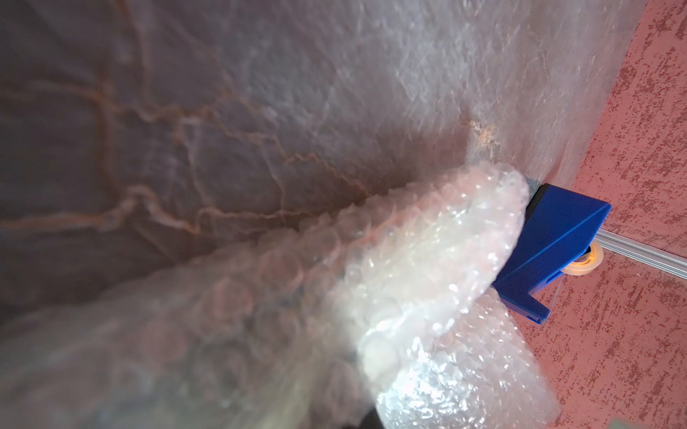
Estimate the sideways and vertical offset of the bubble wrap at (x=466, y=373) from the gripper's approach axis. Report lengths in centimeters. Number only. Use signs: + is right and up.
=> +6.9, -4.6
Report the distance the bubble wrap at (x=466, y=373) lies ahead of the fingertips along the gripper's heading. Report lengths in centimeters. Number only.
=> 1.8
